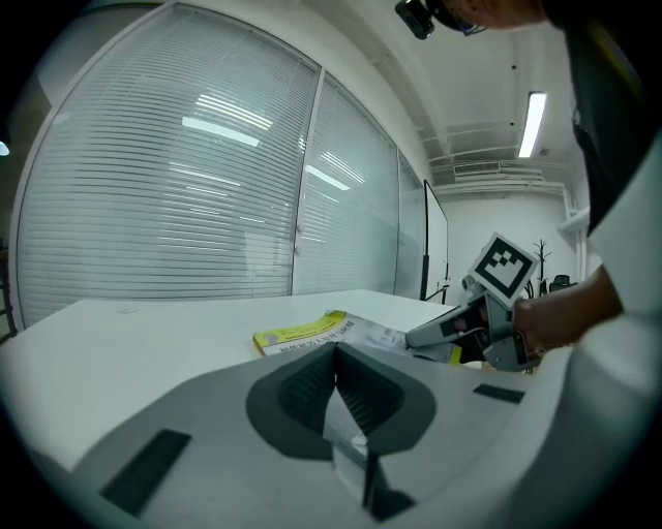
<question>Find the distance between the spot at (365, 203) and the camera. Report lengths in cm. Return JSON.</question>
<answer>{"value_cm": 99.7}</answer>
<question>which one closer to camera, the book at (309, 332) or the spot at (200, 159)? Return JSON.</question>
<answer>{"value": "book at (309, 332)"}</answer>
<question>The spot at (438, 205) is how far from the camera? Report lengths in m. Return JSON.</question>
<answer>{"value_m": 1.285}</answer>
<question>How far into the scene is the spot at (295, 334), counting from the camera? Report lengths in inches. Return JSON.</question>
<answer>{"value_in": 10.0}</answer>
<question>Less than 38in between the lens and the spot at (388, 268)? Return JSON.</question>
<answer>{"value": false}</answer>
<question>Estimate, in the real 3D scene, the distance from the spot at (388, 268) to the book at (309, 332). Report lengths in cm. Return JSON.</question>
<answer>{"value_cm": 114.7}</answer>
